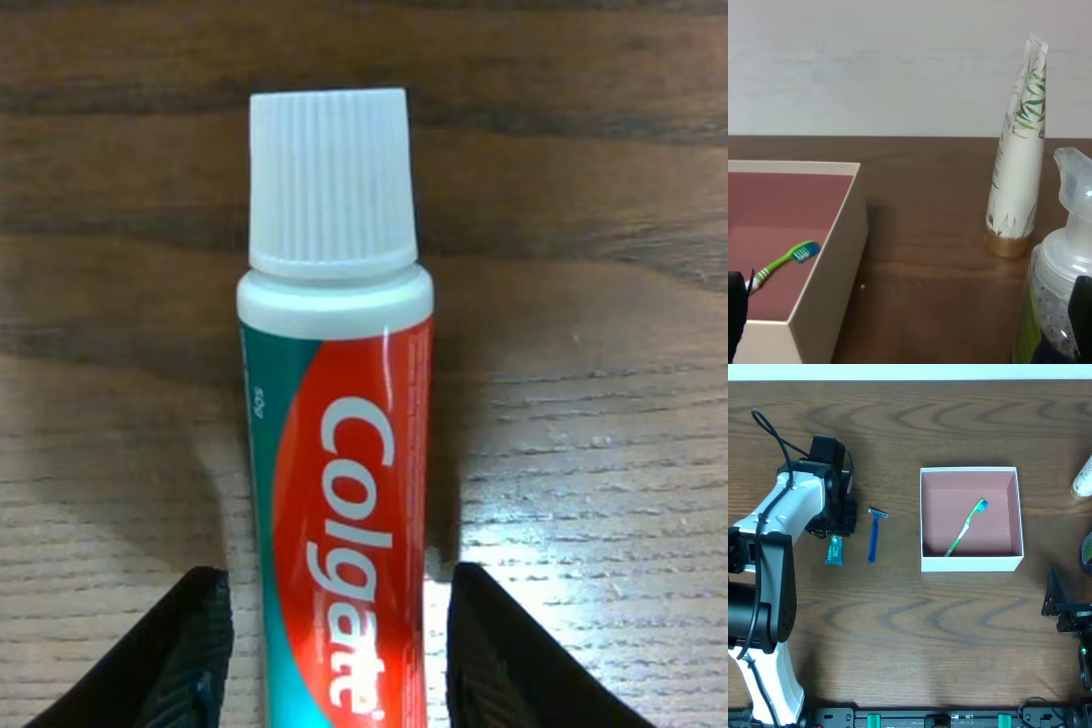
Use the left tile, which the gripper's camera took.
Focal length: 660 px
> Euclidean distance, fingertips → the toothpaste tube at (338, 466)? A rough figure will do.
1 inch
